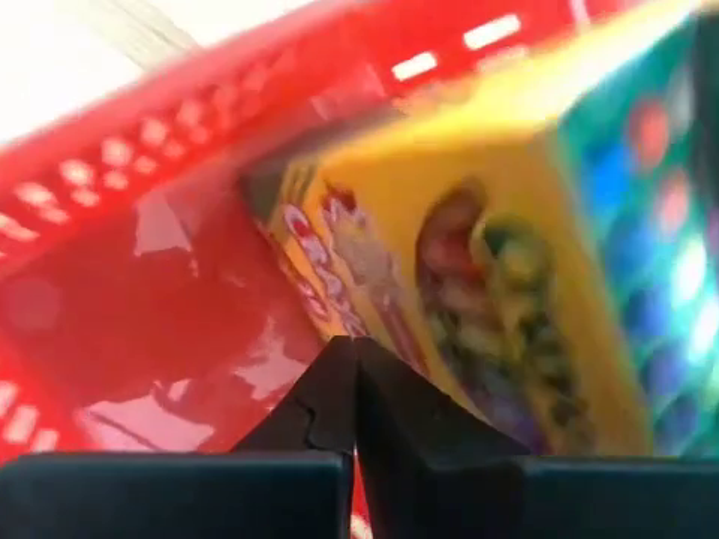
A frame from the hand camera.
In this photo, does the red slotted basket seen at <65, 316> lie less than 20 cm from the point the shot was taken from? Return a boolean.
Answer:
true
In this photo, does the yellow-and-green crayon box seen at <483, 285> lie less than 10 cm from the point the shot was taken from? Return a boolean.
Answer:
true
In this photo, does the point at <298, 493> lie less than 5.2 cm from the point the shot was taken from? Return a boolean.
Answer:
true
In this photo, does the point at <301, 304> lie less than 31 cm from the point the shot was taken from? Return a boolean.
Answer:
true
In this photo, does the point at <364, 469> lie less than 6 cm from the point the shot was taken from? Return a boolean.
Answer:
false
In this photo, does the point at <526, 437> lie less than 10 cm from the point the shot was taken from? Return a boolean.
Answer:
true
